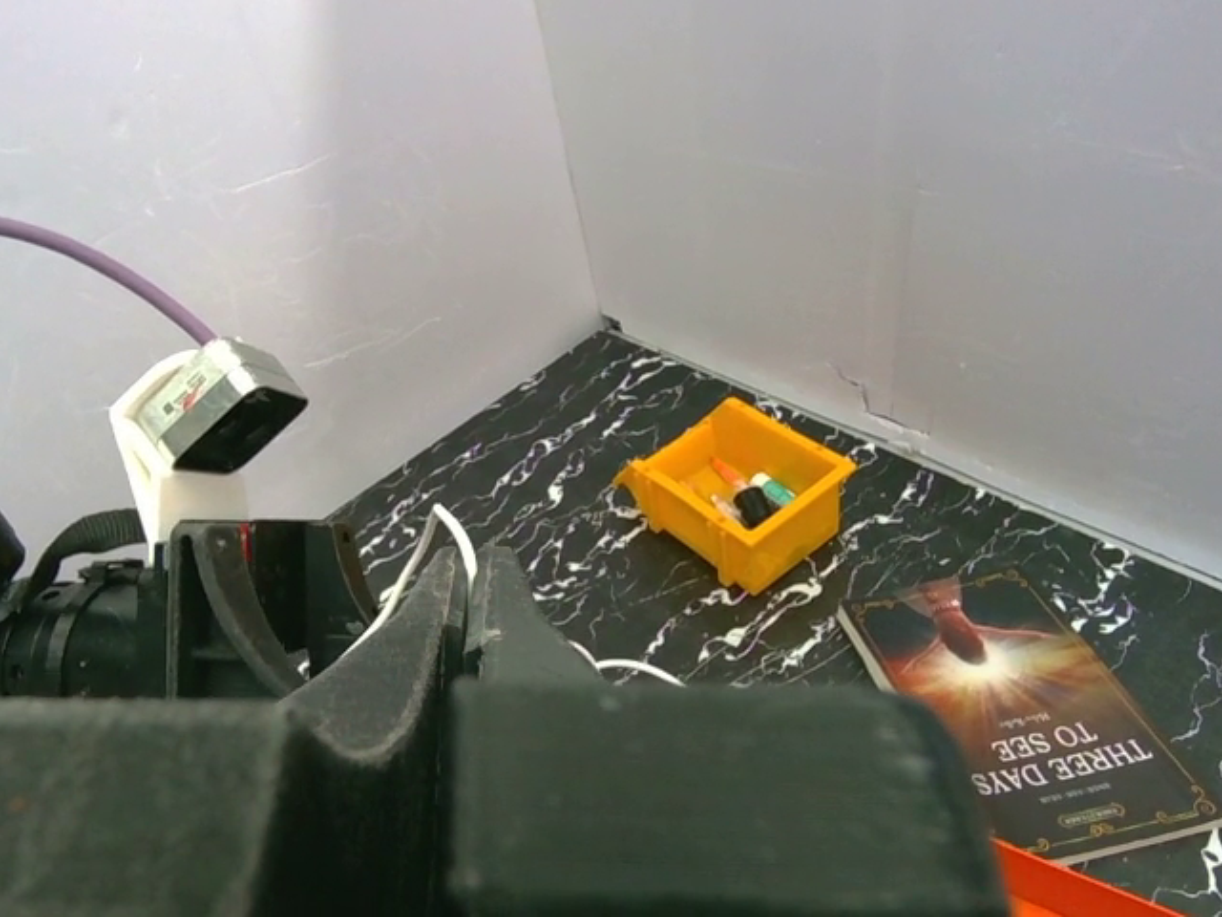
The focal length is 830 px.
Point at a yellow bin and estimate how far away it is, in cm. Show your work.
Position in the image: (669, 497)
Edges: (679, 540), (811, 439)
Span in pixels = sqrt((811 - 679)^2 + (540 - 439)^2) = 166 px
Actual span ≈ 13.8 cm
Depth = focal length * actual span / span in pixels = 830 * 13.8 / 166 = 69.0 cm
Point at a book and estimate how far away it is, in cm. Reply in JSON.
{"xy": [1091, 793], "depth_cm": 50.0}
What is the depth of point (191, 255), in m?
0.734
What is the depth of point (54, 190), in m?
0.650
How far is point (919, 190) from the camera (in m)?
0.640
